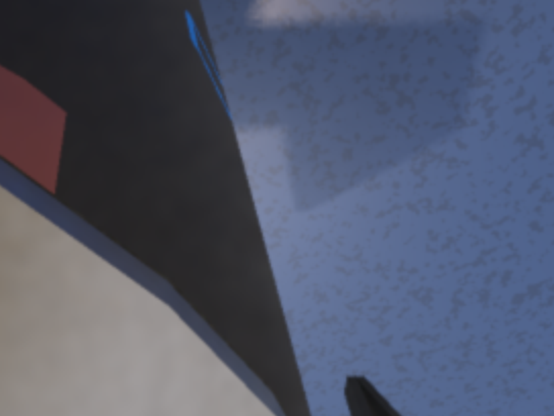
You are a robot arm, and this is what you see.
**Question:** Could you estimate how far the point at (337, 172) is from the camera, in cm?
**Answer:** roughly 16.3 cm

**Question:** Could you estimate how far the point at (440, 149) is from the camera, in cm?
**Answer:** roughly 16.5 cm

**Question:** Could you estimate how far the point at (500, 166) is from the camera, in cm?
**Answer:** roughly 17.0 cm

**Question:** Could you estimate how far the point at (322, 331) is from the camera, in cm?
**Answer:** roughly 19.3 cm

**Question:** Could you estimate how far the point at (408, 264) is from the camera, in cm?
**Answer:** roughly 18.3 cm

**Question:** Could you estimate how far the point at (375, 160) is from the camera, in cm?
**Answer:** roughly 16.3 cm

